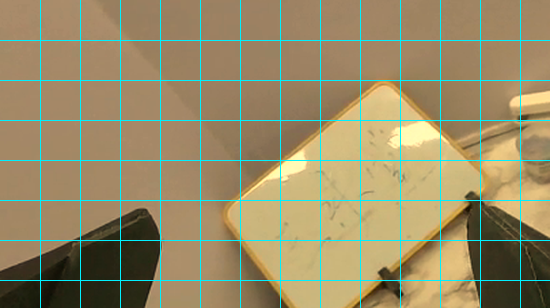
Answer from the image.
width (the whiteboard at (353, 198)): 21.1 cm.
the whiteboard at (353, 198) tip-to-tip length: 29.8 cm.
